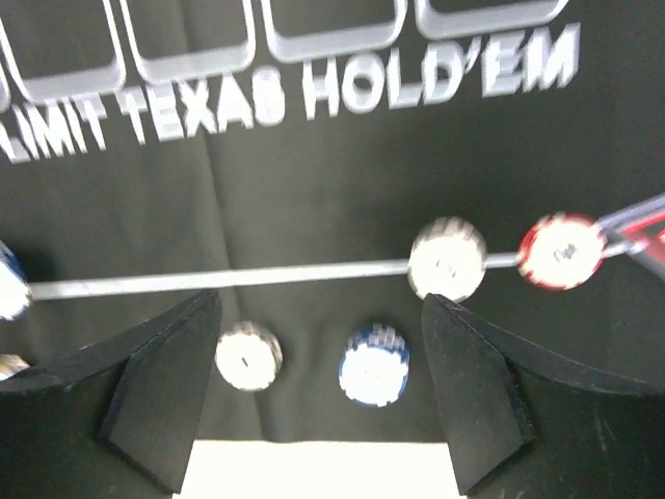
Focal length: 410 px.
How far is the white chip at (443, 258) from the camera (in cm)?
21.9
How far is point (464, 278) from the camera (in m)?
0.221
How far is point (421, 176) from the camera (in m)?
0.228
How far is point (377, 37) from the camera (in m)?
0.210
